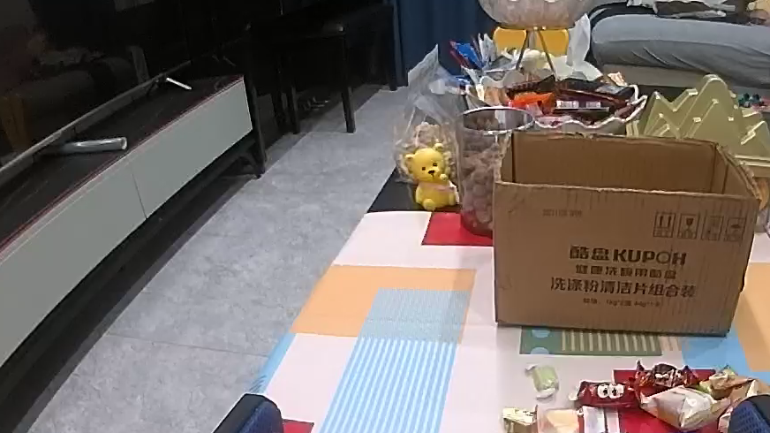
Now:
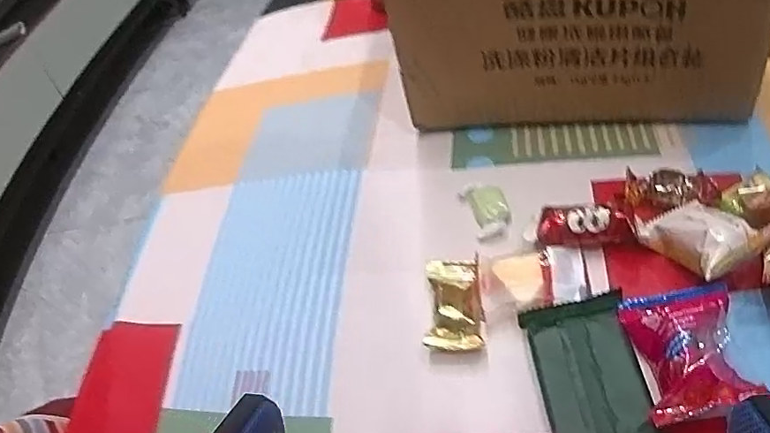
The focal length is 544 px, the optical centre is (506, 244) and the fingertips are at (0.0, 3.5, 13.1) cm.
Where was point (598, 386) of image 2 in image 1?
out of view
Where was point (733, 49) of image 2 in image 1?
[715, 286]
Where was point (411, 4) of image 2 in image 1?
[511, 240]
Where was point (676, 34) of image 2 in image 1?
[678, 275]
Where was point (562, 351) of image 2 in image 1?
out of view
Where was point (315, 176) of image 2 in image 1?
[421, 342]
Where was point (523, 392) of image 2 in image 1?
out of view
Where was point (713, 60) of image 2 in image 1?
[701, 293]
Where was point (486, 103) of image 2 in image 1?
[549, 311]
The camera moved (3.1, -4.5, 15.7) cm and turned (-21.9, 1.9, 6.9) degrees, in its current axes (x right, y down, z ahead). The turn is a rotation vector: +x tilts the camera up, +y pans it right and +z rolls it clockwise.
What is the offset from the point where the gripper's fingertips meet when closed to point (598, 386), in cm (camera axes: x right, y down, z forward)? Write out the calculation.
In image 1: out of view, so can't triangulate
Depth by eye ~ 23.7 cm
Right of the camera ~ 4.1 cm
Down from the camera ~ 6.4 cm
Offset = (right, down, depth) - fingertips = (4.1, 6.4, 23.7) - (0.0, 3.5, 13.1) = (4.1, 2.9, 10.6) cm
Between the fingers? no
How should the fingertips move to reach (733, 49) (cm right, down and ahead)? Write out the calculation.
In image 1: (715, 286)
Lens distortion: too large to triangulate
Depth by eye ~ 29.0 cm
Right of the camera ~ 13.6 cm
Down from the camera ~ -11.6 cm
Offset = (right, down, depth) - fingertips = (13.6, -11.6, 29.0) - (0.0, 3.5, 13.1) = (13.6, -15.1, 15.9) cm
Between the fingers? no
